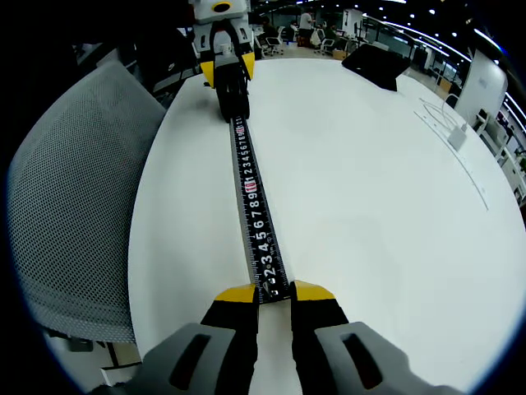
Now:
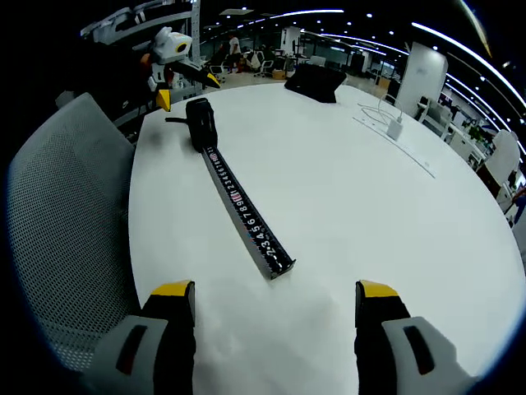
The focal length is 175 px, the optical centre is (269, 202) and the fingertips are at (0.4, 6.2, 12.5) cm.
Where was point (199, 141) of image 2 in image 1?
[227, 110]
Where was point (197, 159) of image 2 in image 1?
[223, 131]
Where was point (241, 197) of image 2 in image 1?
[256, 188]
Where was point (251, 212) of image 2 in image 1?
[262, 212]
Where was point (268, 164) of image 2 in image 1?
[304, 148]
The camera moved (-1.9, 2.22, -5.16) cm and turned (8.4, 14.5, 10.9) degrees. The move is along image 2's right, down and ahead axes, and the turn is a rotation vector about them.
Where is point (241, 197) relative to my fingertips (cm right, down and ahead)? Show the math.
Match in image 1: (256, 188)
Lens distortion: small
With the camera's turn undone = (256, 188) rotated by (-8.4, -14.5, -10.9) degrees = (210, 221)
Disparity in x = 210 − 241 = -31 px
Pixels from centre = 210 − 269 = -59 px
Depth = (focal length × move right − pixels from centre × move ahead) / disparity = (175 × (-1.9) − (-59) × (-5.16)) / (-31) = (-332.5 − 304.44) / (-31) = -636.94 / (-31) = 20.5 cm
Right of the camera = (x − centre x) × depth / focal length = (241 − 269) × 20.5 / 175 = -3.3 cm
Down from the camera = (y − centre y) × depth / focal length = (197 − 202) × 20.5 / 175 = -0.6 cm
Offset = (right, down, depth) − fingertips = (-3.3, -0.6, 20.5) − (0.4, 6.2, 12.5) = (-3.7, -6.8, 8.0) cm
If I closed now, would that point be between the fingertips? no
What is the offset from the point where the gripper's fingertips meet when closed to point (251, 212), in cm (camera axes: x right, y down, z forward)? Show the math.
Match in image 1: (262, 212)
Lens distortion: small
With the camera's turn undone = (262, 212) rotated by (-8.4, -14.5, -10.9) degrees = (221, 245)
Disparity in y = 245 − 212 = 33 px
Pixels from centre = 245 − 202 = 43 px
Depth = (focal length × move down − pixels from centre × move ahead) / disparity = (175 × 2.22 − 43 × (-5.16)) / 33 = (388.5 − (-221.88)) / 33 = 610.38 / 33 = 18.5 cm
Right of the camera = (x − centre x) × depth / focal length = (251 − 269) × 18.5 / 175 = -1.9 cm
Down from the camera = (y − centre y) × depth / focal length = (212 − 202) × 18.5 / 175 = 1.1 cm
Offset = (right, down, depth) − fingertips = (-1.9, 1.1, 18.5) − (0.4, 6.2, 12.5) = (-2.3, -5.1, 6.0) cm
If I closed now, would that point be between the fingertips? no
